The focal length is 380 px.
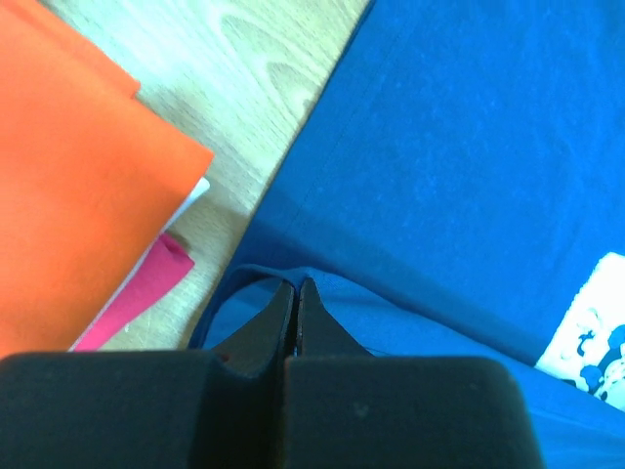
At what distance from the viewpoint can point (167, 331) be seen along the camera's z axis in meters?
0.190

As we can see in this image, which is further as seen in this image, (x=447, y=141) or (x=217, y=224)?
(x=447, y=141)

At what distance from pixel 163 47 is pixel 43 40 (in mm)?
67

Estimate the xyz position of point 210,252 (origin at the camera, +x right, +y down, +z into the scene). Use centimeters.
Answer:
(-5.1, 0.7, 18.6)

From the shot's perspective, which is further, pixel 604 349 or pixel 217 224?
pixel 604 349

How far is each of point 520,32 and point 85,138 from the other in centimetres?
23.0

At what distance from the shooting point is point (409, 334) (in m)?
0.248

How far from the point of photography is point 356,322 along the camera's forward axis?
23.0cm

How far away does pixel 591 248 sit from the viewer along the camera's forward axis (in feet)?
0.956

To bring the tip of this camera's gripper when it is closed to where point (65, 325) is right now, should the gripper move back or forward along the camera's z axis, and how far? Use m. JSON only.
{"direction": "back", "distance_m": 0.039}

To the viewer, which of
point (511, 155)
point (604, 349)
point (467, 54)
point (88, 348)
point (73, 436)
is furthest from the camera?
point (604, 349)

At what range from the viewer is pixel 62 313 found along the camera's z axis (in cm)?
10.7

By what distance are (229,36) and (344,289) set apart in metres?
0.140

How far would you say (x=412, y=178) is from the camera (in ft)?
0.707

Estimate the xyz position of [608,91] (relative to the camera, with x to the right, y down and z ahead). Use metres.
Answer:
(0.195, -0.098, 0.251)

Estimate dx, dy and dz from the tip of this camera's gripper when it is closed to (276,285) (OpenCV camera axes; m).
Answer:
(-0.014, 0.006, 0.051)

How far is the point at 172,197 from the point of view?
0.112 metres

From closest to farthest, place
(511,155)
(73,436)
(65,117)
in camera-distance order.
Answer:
(73,436) → (65,117) → (511,155)

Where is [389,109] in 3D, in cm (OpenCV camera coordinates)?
(3.9, -6.7, 19.9)

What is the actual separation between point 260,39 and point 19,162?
11.2cm

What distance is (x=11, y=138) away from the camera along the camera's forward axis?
0.093m

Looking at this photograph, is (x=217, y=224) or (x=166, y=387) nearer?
(x=166, y=387)

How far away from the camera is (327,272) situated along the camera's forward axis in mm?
213

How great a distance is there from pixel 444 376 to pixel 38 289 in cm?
11.0

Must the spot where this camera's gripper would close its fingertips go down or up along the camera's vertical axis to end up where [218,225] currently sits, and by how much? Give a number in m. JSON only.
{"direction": "up", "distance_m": 0.025}

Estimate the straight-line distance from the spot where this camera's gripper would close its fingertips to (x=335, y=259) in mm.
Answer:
66
